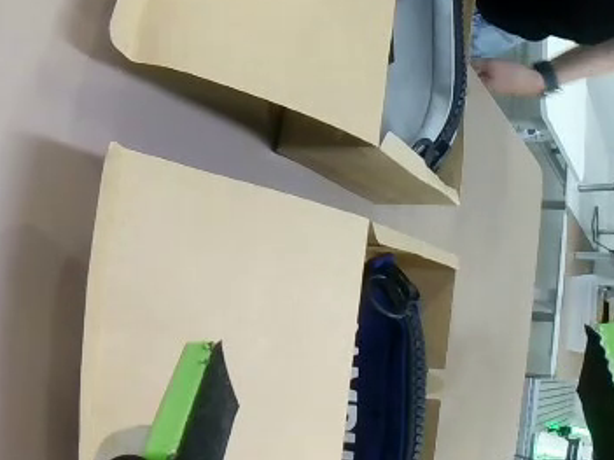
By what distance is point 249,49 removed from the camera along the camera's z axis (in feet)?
1.188

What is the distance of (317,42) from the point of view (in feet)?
1.266

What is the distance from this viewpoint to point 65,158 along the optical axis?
31.7 cm

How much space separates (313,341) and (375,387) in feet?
0.424

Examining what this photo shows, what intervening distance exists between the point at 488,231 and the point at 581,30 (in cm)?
32.6

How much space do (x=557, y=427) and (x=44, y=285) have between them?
2.231m

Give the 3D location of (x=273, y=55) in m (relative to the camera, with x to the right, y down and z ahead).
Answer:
(-0.021, -0.104, 0.369)

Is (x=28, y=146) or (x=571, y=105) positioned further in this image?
(x=571, y=105)

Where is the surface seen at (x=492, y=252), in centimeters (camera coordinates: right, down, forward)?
(27.7, 3.6, 92.6)

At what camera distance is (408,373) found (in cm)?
48.3

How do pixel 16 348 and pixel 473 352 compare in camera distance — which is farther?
pixel 473 352

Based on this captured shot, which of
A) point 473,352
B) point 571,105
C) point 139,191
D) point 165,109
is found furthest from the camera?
point 571,105

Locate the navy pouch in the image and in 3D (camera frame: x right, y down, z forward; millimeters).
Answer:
[375,389], at (52, 126, 491)

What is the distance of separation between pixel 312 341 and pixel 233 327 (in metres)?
0.063

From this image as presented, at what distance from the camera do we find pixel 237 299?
0.339 m

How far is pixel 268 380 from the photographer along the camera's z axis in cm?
35.7

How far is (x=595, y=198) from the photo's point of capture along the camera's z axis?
2401mm

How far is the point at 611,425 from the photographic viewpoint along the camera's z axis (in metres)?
0.108
